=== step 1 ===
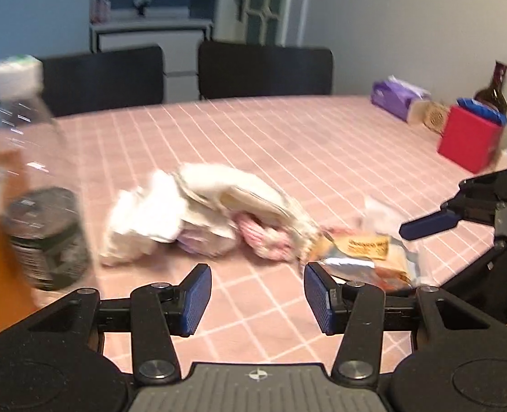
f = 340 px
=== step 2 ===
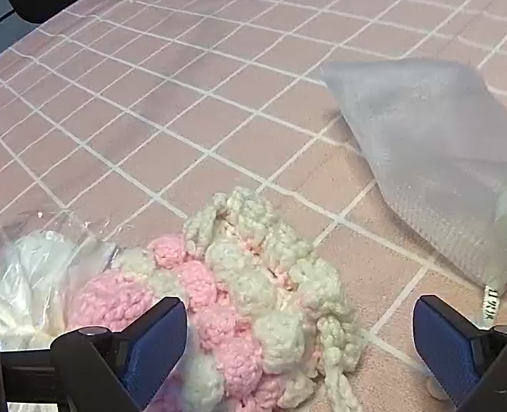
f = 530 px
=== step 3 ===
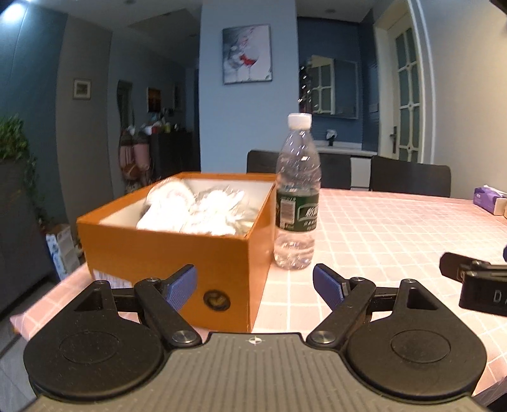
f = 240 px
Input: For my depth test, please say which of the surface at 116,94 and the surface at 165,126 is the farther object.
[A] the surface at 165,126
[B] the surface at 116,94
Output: A
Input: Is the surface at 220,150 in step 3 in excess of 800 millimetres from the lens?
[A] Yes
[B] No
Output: A
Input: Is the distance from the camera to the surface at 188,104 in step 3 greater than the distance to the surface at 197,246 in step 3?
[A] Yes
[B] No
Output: A
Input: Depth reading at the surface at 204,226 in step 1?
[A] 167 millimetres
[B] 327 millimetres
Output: B
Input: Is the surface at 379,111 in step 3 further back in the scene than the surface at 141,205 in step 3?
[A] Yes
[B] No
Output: A
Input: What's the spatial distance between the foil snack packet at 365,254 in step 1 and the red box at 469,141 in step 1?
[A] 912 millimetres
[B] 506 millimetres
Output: B
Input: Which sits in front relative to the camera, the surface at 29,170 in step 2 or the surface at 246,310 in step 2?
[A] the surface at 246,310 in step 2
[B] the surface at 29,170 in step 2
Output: A
